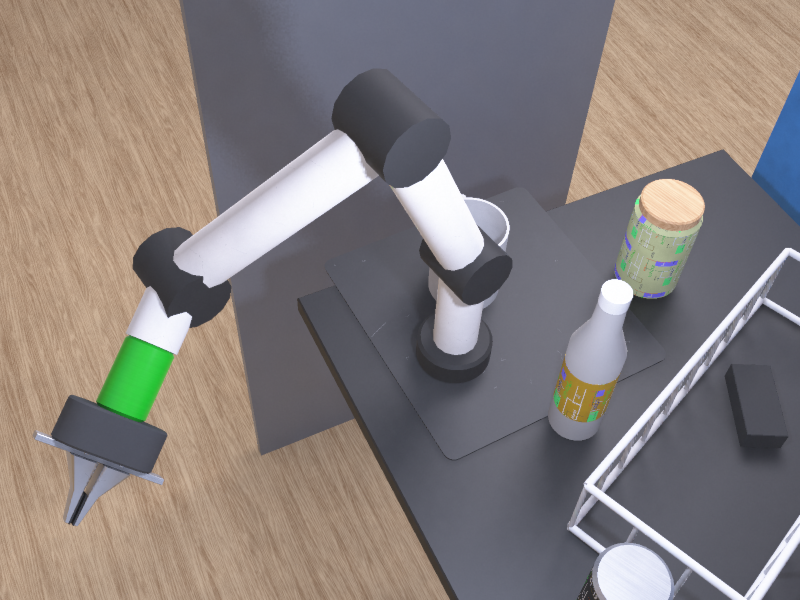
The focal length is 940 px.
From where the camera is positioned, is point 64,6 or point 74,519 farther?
point 64,6

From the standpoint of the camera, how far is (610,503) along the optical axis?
2.963 ft

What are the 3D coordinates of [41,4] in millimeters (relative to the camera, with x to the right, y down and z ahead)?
(-1158, -955, 3044)

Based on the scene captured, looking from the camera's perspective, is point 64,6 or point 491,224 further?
point 64,6

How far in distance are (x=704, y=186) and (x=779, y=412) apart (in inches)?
15.16

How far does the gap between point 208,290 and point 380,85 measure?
0.886ft

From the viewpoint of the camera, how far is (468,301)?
3.202 feet

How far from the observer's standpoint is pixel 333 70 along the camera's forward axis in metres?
1.35

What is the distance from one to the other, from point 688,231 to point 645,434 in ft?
0.80

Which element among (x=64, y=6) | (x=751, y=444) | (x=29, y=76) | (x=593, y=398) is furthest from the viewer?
(x=64, y=6)

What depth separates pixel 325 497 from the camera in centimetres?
200.8

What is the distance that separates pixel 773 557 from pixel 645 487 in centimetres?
14.4

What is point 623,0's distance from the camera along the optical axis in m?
3.16

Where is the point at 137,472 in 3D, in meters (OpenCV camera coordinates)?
(-0.246, 0.162, 0.884)

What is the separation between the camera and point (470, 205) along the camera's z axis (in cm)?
114.0

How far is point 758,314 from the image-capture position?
46.51 inches

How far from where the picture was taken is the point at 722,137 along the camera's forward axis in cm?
275.4
